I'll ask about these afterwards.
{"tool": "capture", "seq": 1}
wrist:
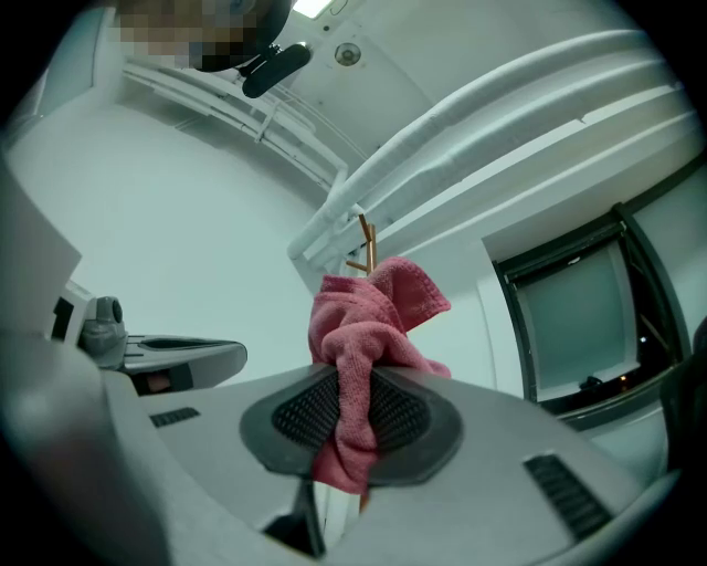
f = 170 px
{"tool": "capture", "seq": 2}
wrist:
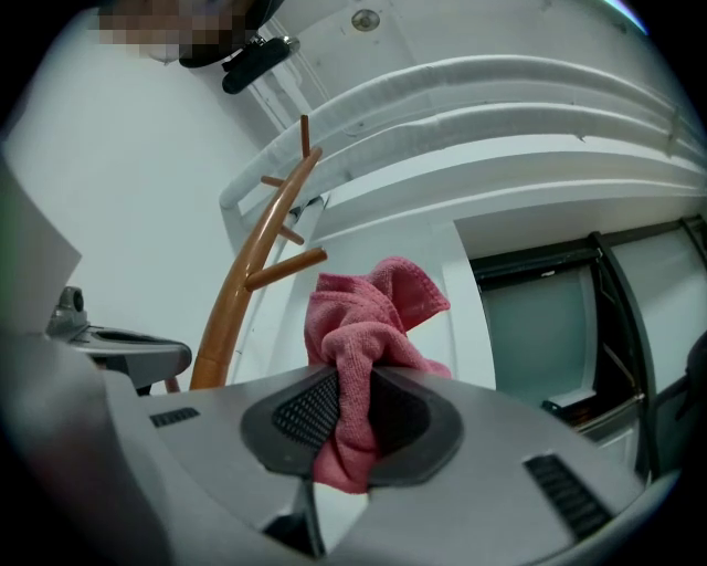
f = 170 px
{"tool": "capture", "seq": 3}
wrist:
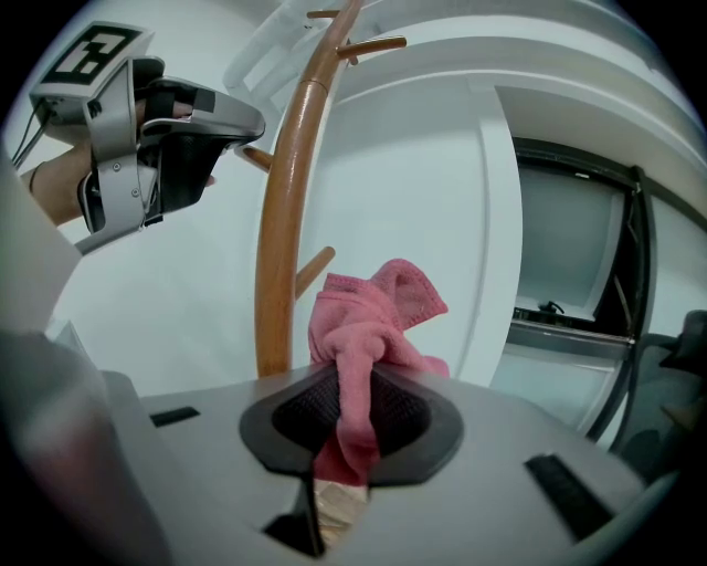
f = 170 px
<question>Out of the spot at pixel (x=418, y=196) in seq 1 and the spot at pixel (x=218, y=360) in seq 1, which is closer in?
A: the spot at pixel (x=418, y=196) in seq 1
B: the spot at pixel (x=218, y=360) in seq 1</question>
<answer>B</answer>
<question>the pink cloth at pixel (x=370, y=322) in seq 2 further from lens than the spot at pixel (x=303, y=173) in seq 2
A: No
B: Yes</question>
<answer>A</answer>
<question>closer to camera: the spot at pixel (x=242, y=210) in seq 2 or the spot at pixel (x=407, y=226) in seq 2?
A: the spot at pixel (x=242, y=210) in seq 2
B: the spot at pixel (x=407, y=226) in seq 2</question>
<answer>B</answer>
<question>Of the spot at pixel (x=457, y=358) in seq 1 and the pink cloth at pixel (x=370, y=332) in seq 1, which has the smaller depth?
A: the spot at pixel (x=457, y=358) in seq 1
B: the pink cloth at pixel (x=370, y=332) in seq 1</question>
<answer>B</answer>
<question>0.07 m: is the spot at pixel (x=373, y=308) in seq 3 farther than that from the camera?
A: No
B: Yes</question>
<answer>B</answer>
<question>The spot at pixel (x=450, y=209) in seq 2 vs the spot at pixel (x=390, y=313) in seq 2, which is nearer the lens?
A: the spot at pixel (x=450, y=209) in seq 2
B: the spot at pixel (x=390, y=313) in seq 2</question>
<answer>B</answer>
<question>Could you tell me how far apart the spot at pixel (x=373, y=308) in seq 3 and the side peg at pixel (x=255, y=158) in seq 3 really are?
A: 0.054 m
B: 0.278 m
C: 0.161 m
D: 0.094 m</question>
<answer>C</answer>
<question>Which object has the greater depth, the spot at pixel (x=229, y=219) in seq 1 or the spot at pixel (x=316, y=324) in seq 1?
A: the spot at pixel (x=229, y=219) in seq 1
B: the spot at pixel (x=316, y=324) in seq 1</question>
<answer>A</answer>
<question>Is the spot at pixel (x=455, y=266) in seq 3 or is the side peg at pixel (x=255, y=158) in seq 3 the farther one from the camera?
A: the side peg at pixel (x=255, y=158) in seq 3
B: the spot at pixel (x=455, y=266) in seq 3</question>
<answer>B</answer>
